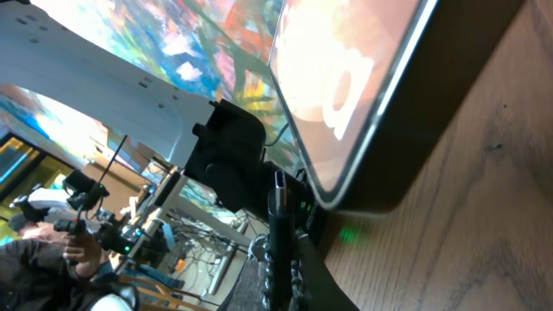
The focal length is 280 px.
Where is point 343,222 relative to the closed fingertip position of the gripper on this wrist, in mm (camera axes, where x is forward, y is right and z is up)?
(208, 75, -39)

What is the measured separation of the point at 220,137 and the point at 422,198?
0.192 meters

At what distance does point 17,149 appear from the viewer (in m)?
3.945

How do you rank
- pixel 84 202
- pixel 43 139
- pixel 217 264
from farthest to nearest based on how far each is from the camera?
pixel 43 139
pixel 217 264
pixel 84 202

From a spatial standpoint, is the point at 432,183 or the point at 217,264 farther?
the point at 217,264

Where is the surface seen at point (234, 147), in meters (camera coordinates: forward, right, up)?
(0.281, -0.039, 0.007)

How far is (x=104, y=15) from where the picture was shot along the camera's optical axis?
45.14 inches

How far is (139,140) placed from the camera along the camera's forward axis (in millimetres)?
259

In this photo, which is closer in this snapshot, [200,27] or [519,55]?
[519,55]

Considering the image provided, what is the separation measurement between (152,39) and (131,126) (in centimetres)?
106.1

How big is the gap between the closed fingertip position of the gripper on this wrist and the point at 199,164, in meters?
0.186

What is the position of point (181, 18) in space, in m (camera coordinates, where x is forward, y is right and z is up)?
(0.984, -0.325, 0.479)

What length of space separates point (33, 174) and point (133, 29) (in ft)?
13.407

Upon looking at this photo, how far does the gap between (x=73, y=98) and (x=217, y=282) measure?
2.202 m

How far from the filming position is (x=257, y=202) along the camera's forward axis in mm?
297

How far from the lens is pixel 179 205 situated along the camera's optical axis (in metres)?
1.411

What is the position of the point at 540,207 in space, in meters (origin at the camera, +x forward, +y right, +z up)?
(0.168, 0.161, -0.032)

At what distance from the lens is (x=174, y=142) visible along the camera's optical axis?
0.257m

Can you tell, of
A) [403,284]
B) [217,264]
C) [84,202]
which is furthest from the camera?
[217,264]

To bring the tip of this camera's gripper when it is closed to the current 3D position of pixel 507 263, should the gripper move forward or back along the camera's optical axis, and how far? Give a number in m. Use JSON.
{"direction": "forward", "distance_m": 0.070}

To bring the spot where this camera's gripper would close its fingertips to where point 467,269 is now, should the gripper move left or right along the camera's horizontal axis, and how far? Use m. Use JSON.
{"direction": "right", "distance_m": 0.126}

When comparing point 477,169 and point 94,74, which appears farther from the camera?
point 94,74

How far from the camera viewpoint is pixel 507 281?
16.0 centimetres

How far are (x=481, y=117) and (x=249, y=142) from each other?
0.212 m

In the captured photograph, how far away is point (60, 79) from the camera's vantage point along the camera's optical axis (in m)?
0.233

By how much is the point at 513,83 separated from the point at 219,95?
3.718ft

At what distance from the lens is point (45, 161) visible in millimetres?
4056
